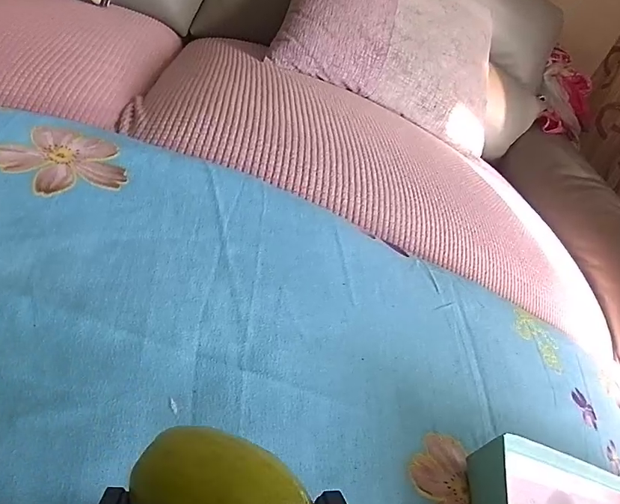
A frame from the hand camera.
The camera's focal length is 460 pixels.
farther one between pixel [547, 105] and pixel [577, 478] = pixel [547, 105]
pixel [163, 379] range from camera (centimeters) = 18.0
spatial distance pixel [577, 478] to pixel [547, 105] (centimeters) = 104.1
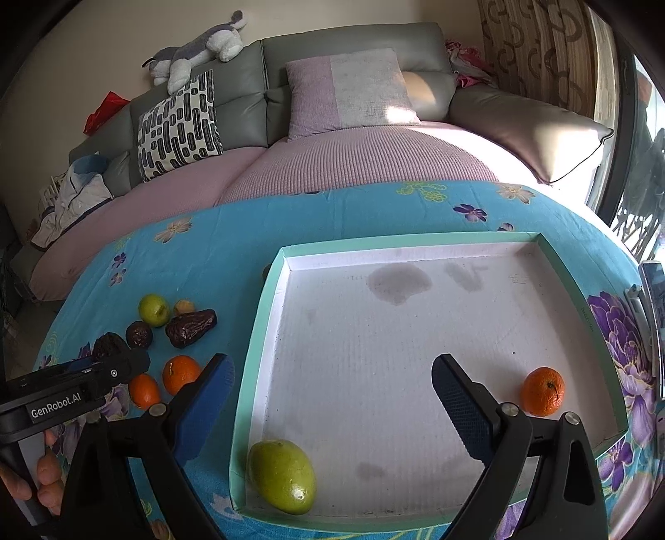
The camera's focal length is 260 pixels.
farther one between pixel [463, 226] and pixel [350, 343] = pixel [463, 226]
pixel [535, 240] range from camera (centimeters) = 21.4
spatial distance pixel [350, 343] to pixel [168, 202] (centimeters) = 61.2
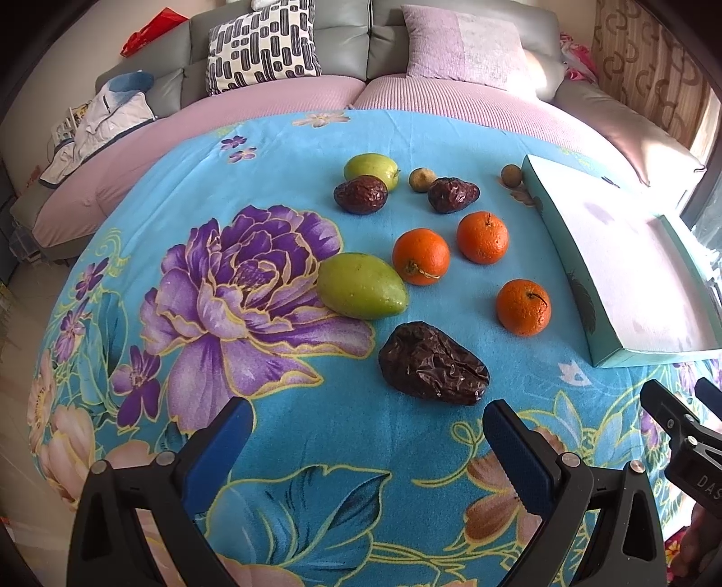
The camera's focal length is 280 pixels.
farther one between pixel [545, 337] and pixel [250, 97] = pixel [250, 97]
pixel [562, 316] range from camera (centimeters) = 16.0
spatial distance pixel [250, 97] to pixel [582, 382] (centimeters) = 80.3
